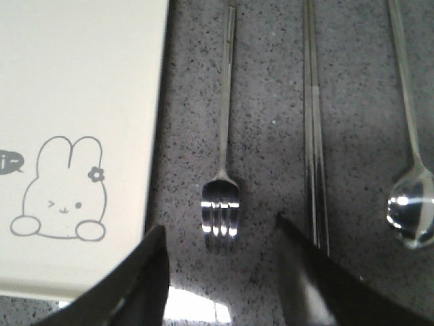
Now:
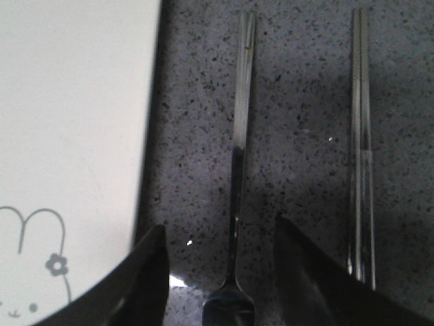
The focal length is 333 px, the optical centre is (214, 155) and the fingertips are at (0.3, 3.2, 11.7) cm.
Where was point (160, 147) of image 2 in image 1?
[170, 92]
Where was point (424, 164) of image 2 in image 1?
[357, 96]
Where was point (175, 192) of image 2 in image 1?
[181, 123]
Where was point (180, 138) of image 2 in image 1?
[184, 86]
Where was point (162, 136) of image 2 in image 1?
[171, 85]
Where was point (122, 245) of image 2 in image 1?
[143, 159]
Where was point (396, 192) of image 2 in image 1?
[338, 115]
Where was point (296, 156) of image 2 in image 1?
[267, 95]
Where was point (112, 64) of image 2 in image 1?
[135, 37]
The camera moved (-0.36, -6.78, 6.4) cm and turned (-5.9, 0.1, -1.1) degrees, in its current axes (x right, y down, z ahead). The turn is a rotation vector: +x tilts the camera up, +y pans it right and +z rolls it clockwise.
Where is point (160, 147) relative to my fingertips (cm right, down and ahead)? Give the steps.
Match in image 1: (170, 92)
Lens distortion: small
Corrected for the turn = (170, 92) rotated by (5.9, -0.1, 1.1) degrees = (170, 55)
Parallax in y = 55 - 147 = -92 px
Pixels from centre = 55 - 155 = -100 px
Depth = (focal length × move down - pixels from centre × move ahead) / parallax = (333 × (-6.78) - (-100) × 6.4) / (-92) = (-2257.74 - (-640)) / (-92) = -1617.74 / (-92) = 17.6 cm
Right of the camera = (x - centre x) × depth / focal length = (160 - 214) × 17.6 / 333 = -2.9 cm
Down from the camera = (y - centre y) × depth / focal length = (147 - 155) × 17.6 / 333 = -0.4 cm
From the fingertips = (right, down, depth) - fingertips = (-2.9, -0.4, 17.6) - (0.3, 3.2, 11.7) = (-3.2, -3.6, 5.9) cm
Would closing now pinch that exact spot? no
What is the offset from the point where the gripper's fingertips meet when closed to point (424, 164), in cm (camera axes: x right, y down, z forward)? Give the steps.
Match in image 1: (357, 96)
Lens distortion: small
Corrected for the turn = (357, 96) rotated by (5.9, -0.1, 1.1) degrees = (361, 63)
Parallax in y = 63 - 164 = -101 px
Pixels from centre = 63 - 155 = -92 px
Depth = (focal length × move down - pixels from centre × move ahead) / parallax = (333 × (-6.78) - (-92) × 6.4) / (-101) = (-2257.74 - (-588.8)) / (-101) = -1668.94 / (-101) = 16.5 cm
Right of the camera ≈ 10.2 cm
Down from the camera ≈ 0.5 cm
From the fingertips = (right, down, depth) - fingertips = (10.2, 0.5, 16.5) - (0.3, 3.2, 11.7) = (9.9, -2.7, 4.8) cm
Would closing now pinch that exact spot? no
